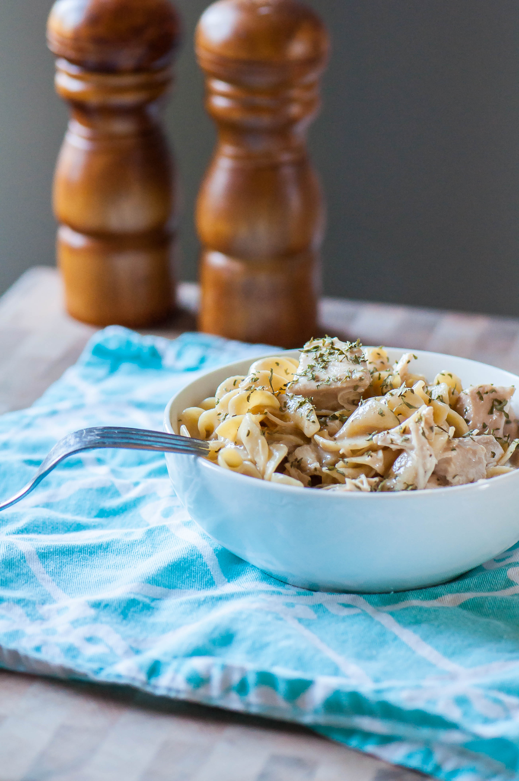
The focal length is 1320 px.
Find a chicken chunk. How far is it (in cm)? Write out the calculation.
Location: (412, 451)
Endpoints: (402, 490), (423, 404)
Size in the image = √((423 - 402)² + (490 - 404)²) = 89 px
Actual size ≈ 3.8 cm
Distance from the camera = focal length × actual size / size in the image = 1320 × 3.8 / 89 = 56.4 cm
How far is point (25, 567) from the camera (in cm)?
59.9
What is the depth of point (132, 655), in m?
0.540
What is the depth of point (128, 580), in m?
0.590
